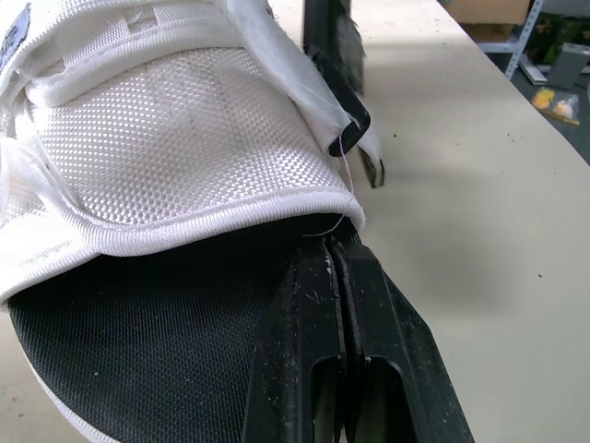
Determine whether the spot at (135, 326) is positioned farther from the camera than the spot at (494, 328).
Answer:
nope
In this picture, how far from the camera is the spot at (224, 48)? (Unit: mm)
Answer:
95 mm
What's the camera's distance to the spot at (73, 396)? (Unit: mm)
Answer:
79 mm
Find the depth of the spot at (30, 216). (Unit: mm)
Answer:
94 mm
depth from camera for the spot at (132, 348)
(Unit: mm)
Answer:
86 mm
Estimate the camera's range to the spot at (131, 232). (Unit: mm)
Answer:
80 mm
